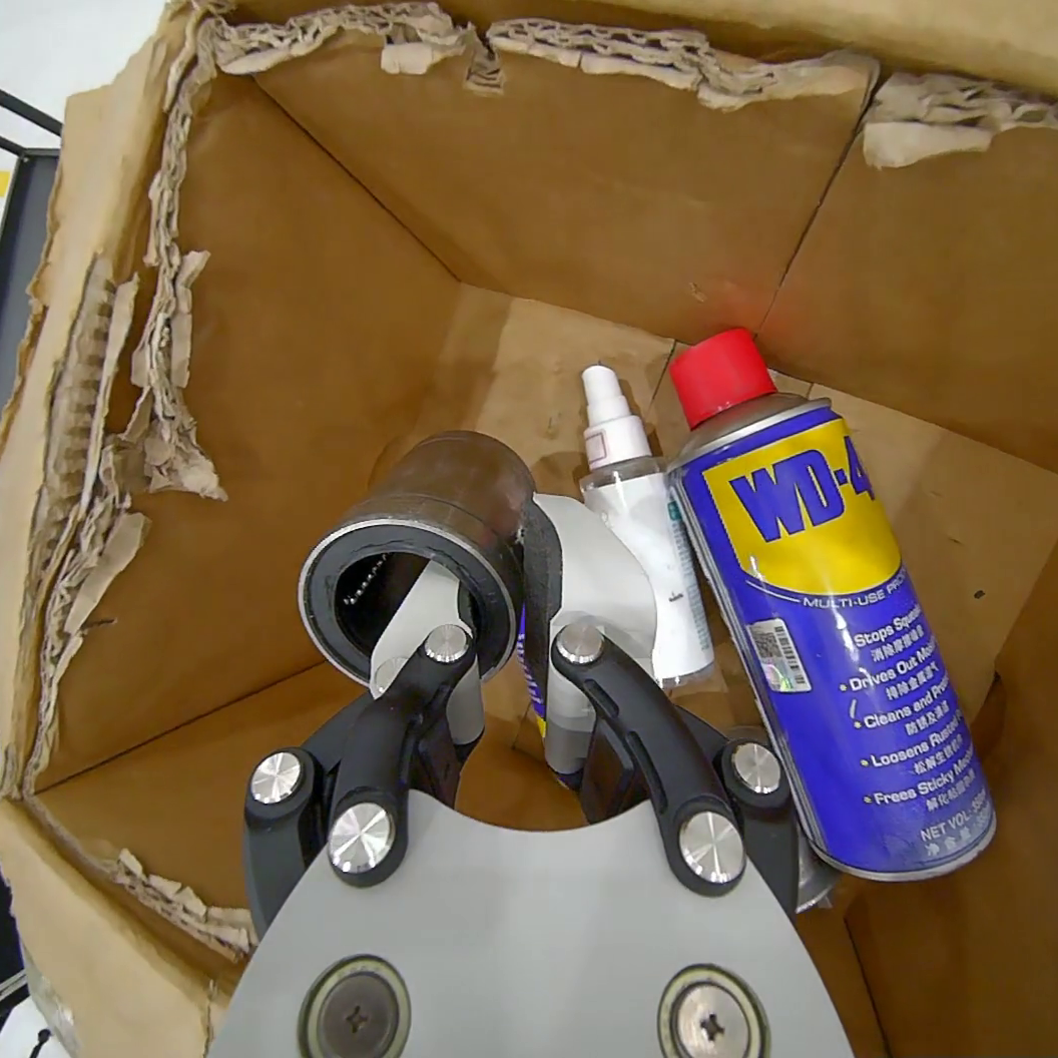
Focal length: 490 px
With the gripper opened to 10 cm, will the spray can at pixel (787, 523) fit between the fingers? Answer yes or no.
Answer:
yes
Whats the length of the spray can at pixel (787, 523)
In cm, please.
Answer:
20.4
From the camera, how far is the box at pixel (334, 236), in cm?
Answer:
16.6
